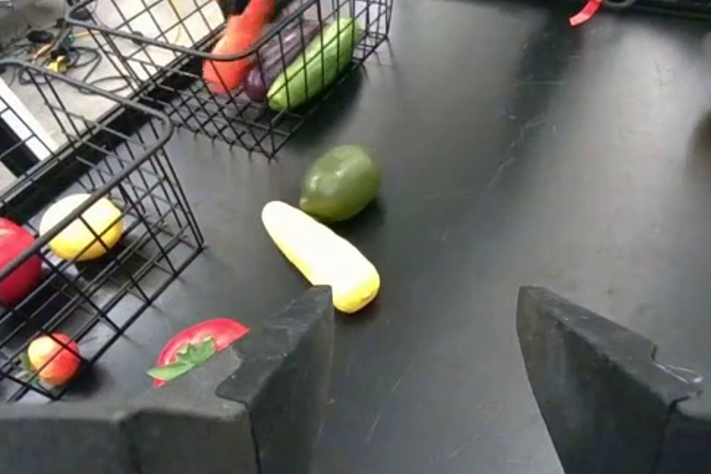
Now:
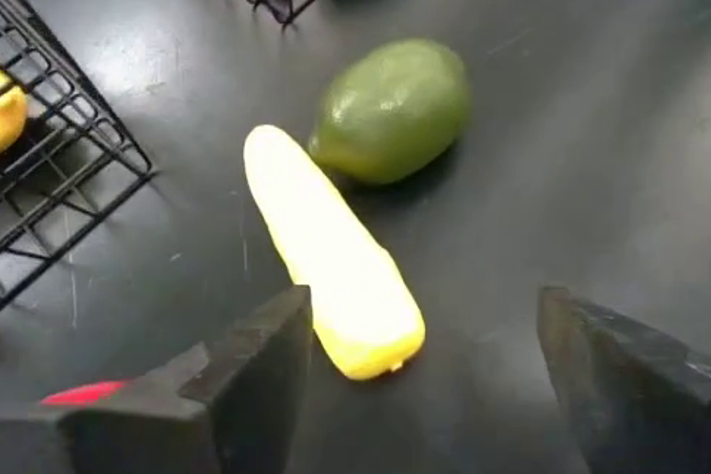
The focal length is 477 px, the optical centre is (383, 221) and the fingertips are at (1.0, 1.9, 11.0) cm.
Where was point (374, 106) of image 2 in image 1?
[332, 174]
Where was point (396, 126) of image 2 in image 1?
[345, 183]
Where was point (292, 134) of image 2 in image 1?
[288, 202]
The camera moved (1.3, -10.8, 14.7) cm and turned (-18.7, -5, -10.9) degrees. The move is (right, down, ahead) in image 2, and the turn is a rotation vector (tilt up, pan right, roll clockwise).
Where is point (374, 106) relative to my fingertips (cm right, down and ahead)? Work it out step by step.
Match in image 1: (332, 174)
Lens distortion: small
With the camera's turn undone = (332, 174) rotated by (18.7, 5, 10.9) degrees = (398, 1)
Disparity in y = 1 − 106 = -105 px
Pixels from centre = 1 − 221 = -220 px
Depth = (focal length × move down − pixels from centre × move ahead) / disparity = (477 × (-10.8) − (-220) × 14.7) / (-105) = (-5151.6 − (-3234)) / (-105) = -1917.6 / (-105) = 18.3 cm
Right of the camera = (x − centre x) × depth / focal length = (374 − 383) × 18.3 / 477 = -0.3 cm
Down from the camera = (y − centre y) × depth / focal length = (106 − 221) × 18.3 / 477 = -4.4 cm
From the fingertips = (right, down, depth) − fingertips = (-0.3, -4.4, 18.3) − (1.0, 1.9, 11.0) = (-1.3, -6.3, 7.3) cm
Would the fingertips close on that exact spot? no
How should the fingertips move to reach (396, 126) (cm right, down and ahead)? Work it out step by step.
Match in image 1: (345, 183)
Lens distortion: small
With the camera's turn undone = (345, 183) rotated by (18.7, 5, 10.9) degrees = (410, 14)
Disparity in y = 14 − 126 = -112 px
Pixels from centre = 14 − 221 = -207 px
Depth = (focal length × move down − pixels from centre × move ahead) / disparity = (477 × (-10.8) − (-207) × 14.7) / (-112) = (-5151.6 − (-3042.9)) / (-112) = -2108.7 / (-112) = 18.8 cm
Right of the camera = (x − centre x) × depth / focal length = (396 − 383) × 18.8 / 477 = 0.5 cm
Down from the camera = (y − centre y) × depth / focal length = (126 − 221) × 18.8 / 477 = -3.7 cm
From the fingertips = (right, down, depth) − fingertips = (0.5, -3.7, 18.8) − (1.0, 1.9, 11.0) = (-0.5, -5.6, 7.8) cm
Would the fingertips close on that exact spot? no
